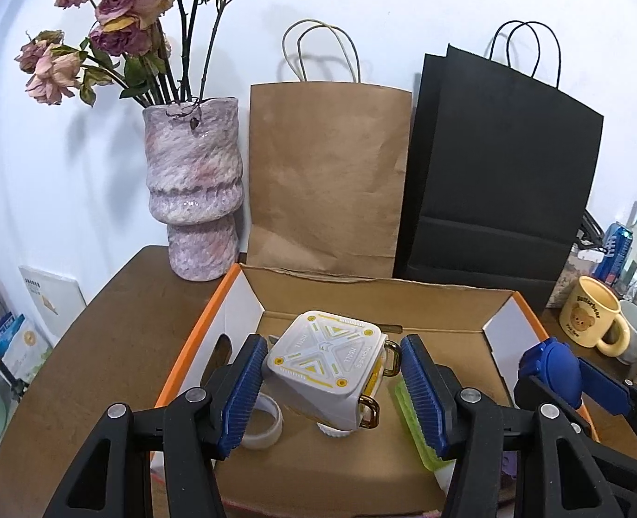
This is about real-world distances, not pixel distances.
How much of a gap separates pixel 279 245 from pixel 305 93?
202 mm

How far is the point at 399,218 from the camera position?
34.6 cm

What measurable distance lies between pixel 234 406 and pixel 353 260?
0.306 m

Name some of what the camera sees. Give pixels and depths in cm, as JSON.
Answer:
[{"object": "white cube-shaped box", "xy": [328, 367], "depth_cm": 10.2}, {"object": "cardboard box", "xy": [381, 295], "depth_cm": 30.0}]

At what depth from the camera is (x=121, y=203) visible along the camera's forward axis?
1.457 ft

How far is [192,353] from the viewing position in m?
0.191

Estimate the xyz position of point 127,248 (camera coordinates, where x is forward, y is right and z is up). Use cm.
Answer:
(49.3, -39.3, 2.4)

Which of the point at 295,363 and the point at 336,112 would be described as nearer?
the point at 295,363

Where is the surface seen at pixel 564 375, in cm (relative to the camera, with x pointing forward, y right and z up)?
(10.3, 13.5, -6.4)

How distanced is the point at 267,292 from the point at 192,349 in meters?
0.128

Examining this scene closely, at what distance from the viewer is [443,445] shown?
5.9 centimetres

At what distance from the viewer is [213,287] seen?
0.370 m

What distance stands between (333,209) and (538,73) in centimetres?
39.4

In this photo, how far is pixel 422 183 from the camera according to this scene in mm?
293

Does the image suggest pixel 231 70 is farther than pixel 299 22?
Yes

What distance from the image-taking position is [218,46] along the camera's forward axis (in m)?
0.307

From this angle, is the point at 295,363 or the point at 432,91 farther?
the point at 432,91

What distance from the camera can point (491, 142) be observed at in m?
0.251
